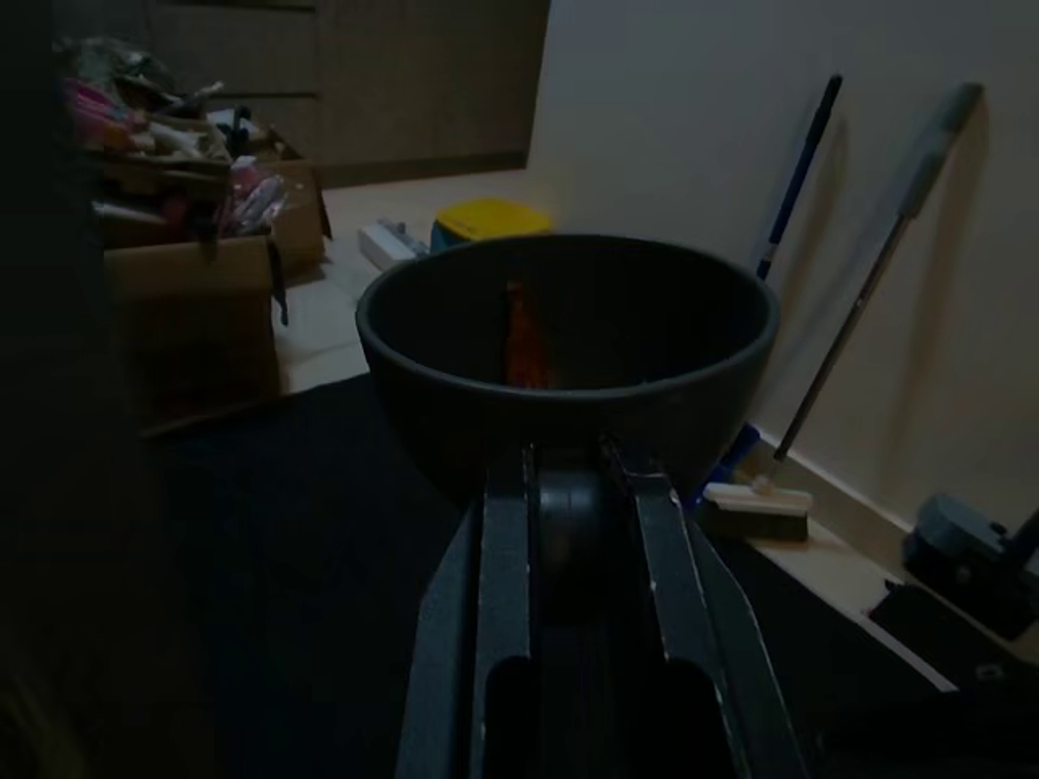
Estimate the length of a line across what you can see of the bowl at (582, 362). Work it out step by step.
Actual size ~ 8.0 cm
Edges: (370, 375), (770, 352)
Size in the image = sqrt((770 - 370)**2 + (375 - 352)**2) = 401 px
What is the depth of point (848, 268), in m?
1.002
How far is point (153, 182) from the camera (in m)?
1.025
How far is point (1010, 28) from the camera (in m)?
0.787
